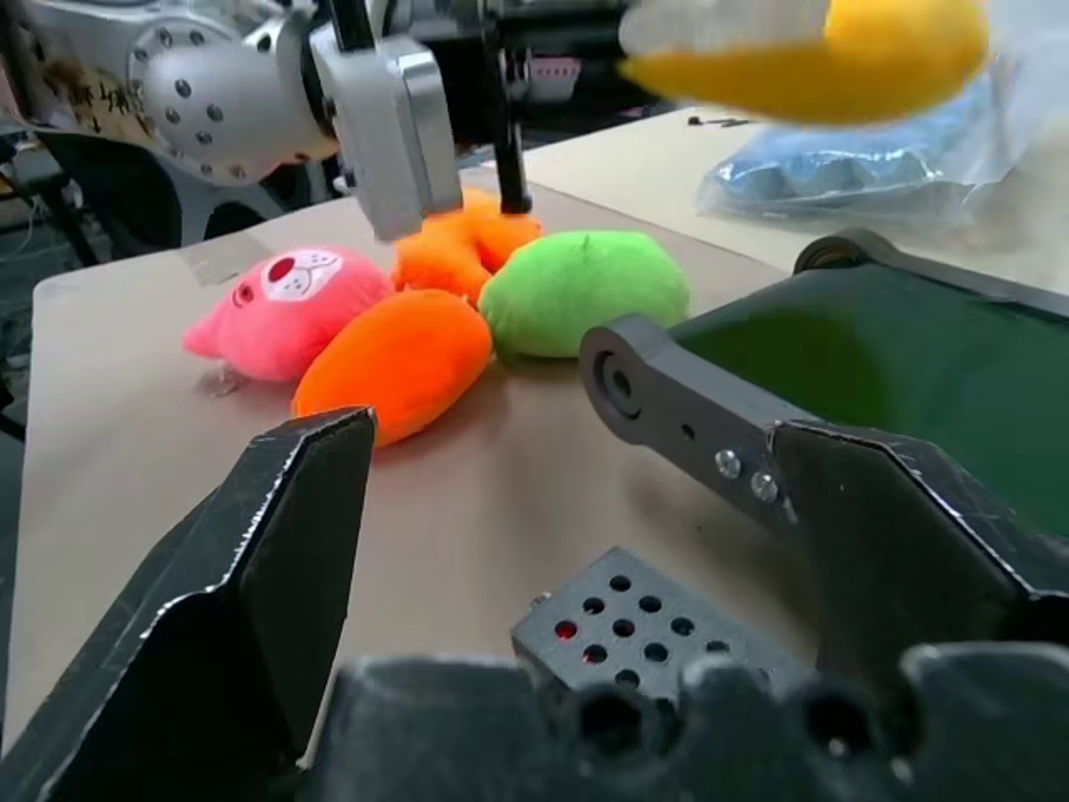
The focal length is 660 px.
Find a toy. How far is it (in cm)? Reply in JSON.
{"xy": [288, 308], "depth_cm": 32.6}
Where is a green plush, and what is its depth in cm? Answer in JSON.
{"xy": [565, 284], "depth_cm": 31.9}
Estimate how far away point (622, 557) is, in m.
0.20
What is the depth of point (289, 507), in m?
0.07
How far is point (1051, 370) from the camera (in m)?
0.17
